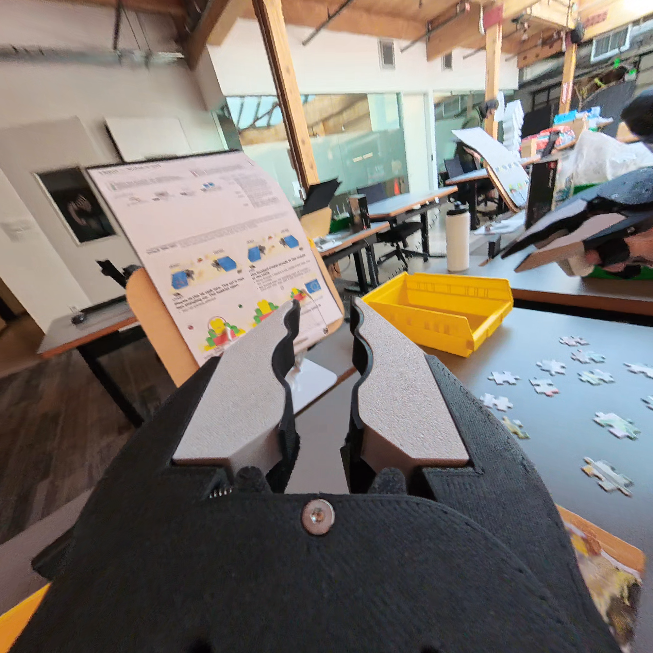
Q1. What is the distance between point (491, 319) and the wooden stand at (158, 321), measured point to point, in inches? Just the number.
A1. 25.0

Q2. At what distance from the camera does point (195, 340) appear, in inches? Just the number.
A2. 17.1

Q3. Say the depth of point (588, 446). I need it in inches. Just the number.
A3. 14.4

Q4. What's the depth to the wooden stand at (158, 321), in inches? Just the number.
A4. 16.3

Q5. Work out how far point (503, 514) is from the camera's viewpoint. I need it in inches. Just the number.
A5. 2.1

Q6. Is point (87, 184) more in the foreground than point (296, 363)? Answer yes or no.
A6. no

Q7. Compare the depth of point (491, 319) and point (127, 60); which is closer to the camera?
A7. point (491, 319)

